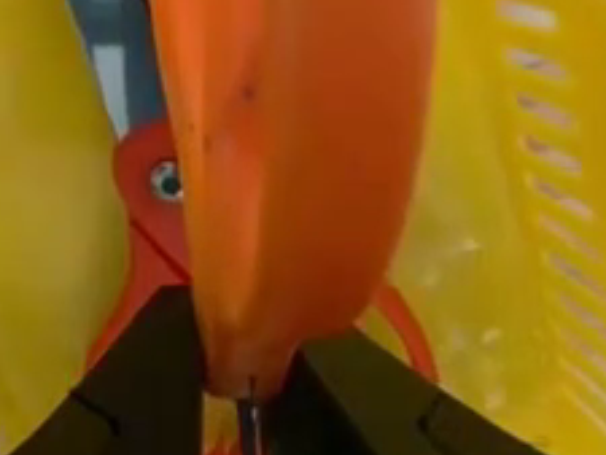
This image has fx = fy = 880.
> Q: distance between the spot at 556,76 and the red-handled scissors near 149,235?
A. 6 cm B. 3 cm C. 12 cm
A
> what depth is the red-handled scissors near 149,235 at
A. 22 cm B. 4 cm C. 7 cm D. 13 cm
D
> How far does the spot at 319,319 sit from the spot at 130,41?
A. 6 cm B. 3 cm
A
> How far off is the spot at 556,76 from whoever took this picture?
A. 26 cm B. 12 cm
B
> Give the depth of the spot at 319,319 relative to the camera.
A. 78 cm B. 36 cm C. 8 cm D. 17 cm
C
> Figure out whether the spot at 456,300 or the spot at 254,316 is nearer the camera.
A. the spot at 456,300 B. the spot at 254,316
B
